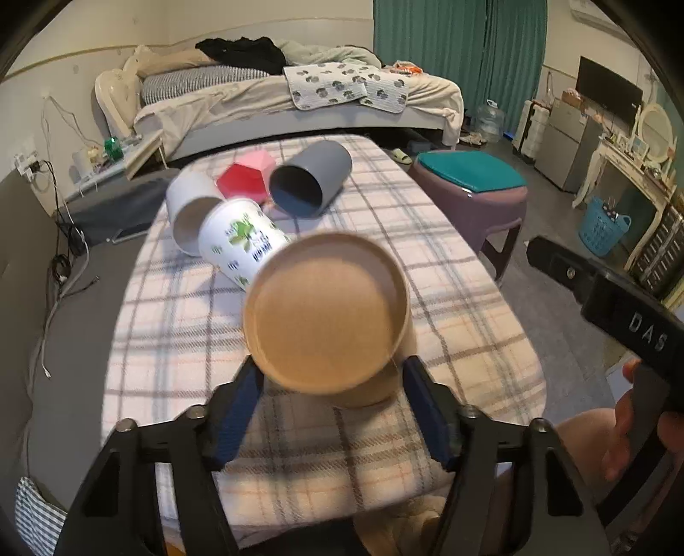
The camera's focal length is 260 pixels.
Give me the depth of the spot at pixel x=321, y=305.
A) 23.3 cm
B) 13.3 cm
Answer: B
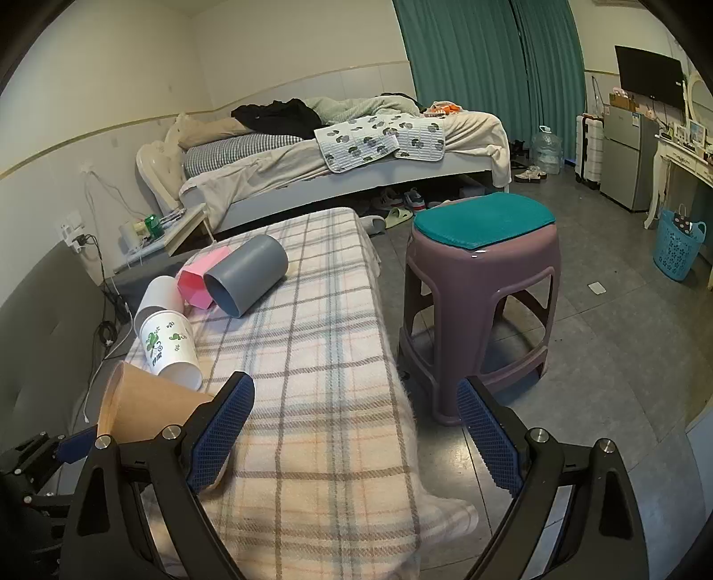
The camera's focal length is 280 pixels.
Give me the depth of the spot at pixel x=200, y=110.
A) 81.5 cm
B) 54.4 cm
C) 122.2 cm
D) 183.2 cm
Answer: D
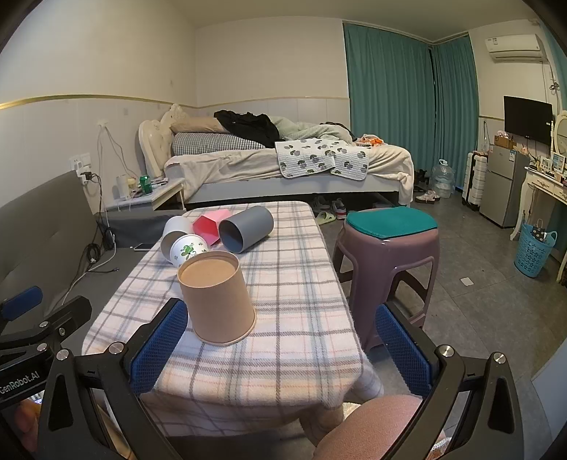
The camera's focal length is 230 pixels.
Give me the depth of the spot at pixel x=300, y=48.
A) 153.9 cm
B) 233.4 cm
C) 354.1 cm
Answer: B
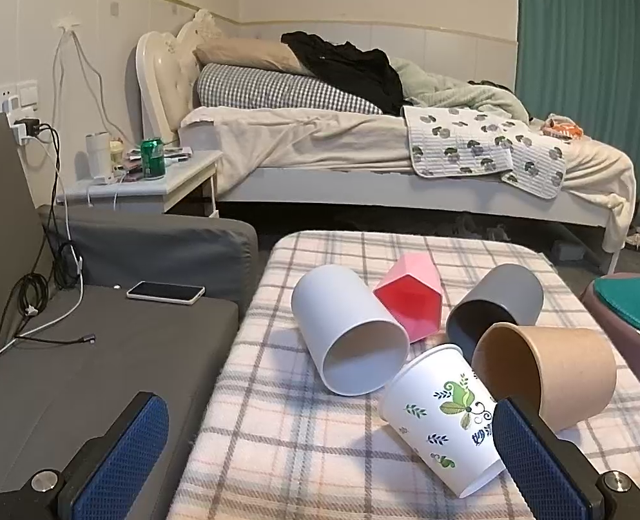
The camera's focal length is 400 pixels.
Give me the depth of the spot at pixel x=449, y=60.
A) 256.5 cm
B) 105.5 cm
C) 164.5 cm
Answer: A
